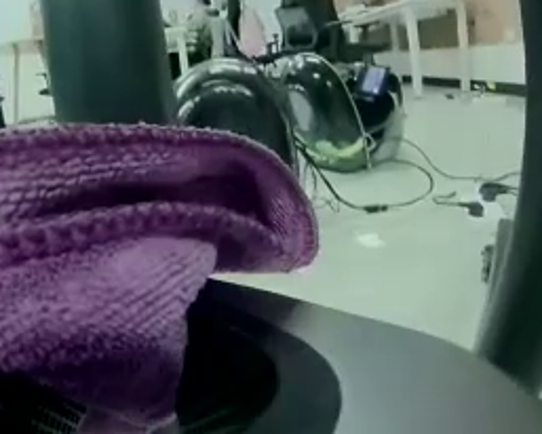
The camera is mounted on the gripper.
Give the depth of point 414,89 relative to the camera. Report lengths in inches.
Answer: 99.3
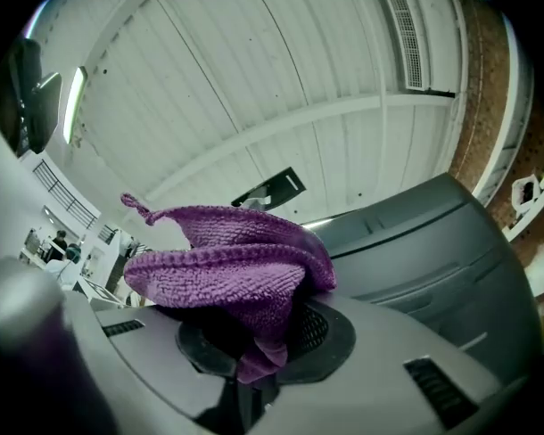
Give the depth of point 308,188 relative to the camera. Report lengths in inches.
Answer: 68.0
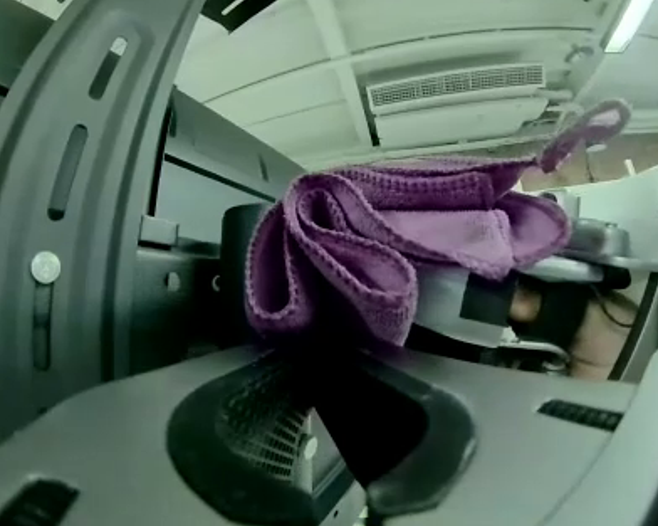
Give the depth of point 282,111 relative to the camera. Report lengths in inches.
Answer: 73.4
